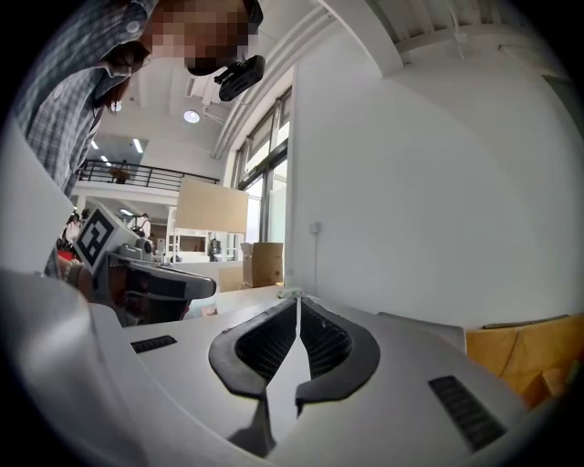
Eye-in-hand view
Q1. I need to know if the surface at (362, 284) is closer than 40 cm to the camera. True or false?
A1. false

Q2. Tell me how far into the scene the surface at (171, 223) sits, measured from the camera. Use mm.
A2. 2761 mm or so.

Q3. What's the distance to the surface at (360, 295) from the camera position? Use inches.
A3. Close to 30 in.

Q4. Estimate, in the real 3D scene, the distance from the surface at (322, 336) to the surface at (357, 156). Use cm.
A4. Best guess: 105 cm.

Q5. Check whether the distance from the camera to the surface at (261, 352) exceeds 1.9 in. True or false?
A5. true

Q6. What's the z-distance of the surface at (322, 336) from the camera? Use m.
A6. It's 0.07 m away.

